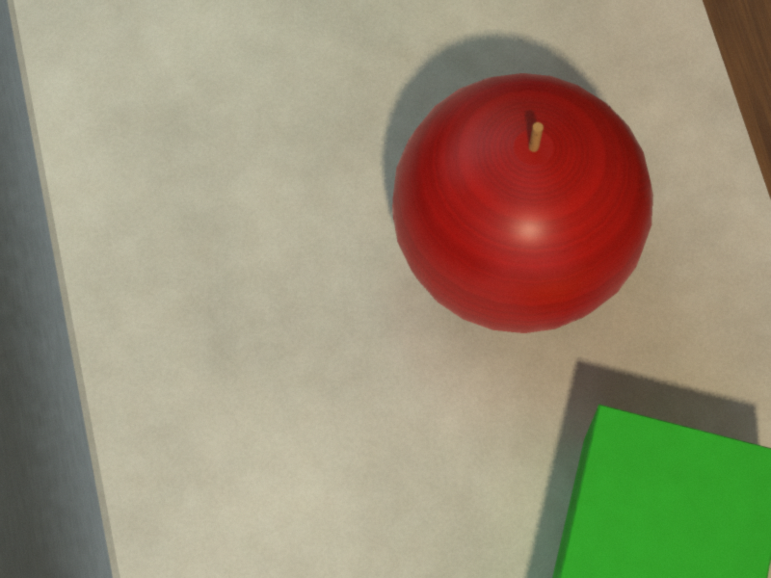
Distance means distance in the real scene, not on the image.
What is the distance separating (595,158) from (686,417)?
8.1 centimetres

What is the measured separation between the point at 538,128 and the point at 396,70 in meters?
0.10

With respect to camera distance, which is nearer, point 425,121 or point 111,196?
point 425,121

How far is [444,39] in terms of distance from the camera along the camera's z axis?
48.2 cm

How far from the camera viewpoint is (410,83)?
1.564 ft

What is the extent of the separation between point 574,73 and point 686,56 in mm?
34

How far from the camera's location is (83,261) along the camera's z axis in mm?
453

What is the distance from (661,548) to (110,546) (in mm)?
140

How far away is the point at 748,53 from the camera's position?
0.46m

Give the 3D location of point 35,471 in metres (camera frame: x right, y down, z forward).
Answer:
(-0.293, 0.153, 1.374)

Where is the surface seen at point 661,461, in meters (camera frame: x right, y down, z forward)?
(0.068, 0.042, 0.402)

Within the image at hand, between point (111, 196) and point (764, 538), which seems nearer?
point (764, 538)

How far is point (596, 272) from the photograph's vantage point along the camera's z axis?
1.327ft

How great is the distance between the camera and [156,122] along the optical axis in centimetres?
47.0

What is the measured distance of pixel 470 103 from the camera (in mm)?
410

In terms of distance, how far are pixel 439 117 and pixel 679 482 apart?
0.11 m

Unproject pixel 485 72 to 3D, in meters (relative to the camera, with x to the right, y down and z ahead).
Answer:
(0.029, -0.063, 0.478)

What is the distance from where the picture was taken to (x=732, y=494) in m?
0.40

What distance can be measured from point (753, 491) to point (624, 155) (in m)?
0.09

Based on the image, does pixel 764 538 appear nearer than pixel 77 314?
Yes

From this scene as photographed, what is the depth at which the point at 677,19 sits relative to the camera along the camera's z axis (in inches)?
19.16
